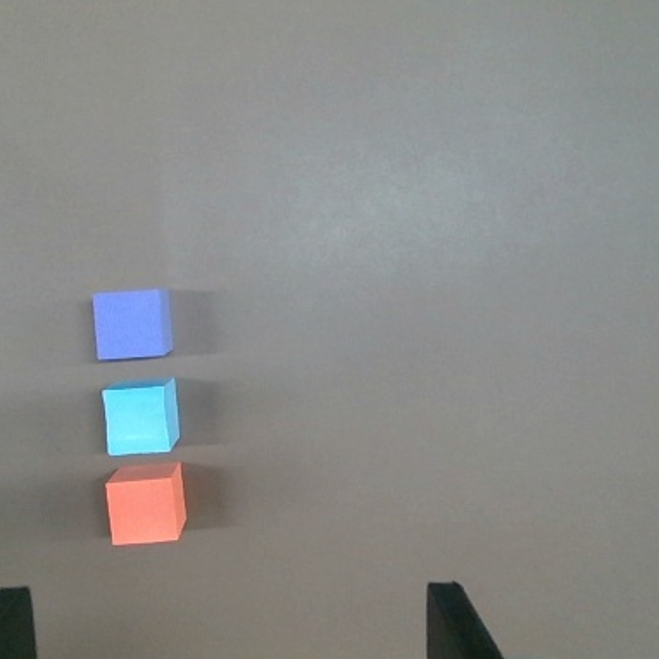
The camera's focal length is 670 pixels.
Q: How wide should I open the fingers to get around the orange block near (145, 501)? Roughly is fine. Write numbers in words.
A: seven centimetres
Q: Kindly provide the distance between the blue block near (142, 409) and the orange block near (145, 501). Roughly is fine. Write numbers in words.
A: nine centimetres
